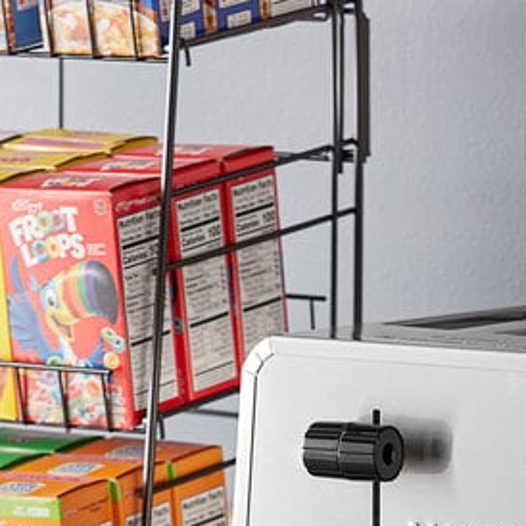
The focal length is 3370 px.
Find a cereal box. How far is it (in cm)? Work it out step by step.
Location: (196, 275)
Edge pixels: (173, 156), (219, 390)
Size in the image = √((219 - 173)² + (390 - 156)²) = 238 px
True size ≈ 11.2 cm
Distance = focal length × true size / size in the image = 3370 × 11.2 / 238 = 158.6 cm
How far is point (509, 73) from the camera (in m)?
1.761
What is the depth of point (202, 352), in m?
1.591
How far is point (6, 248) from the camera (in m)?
1.546
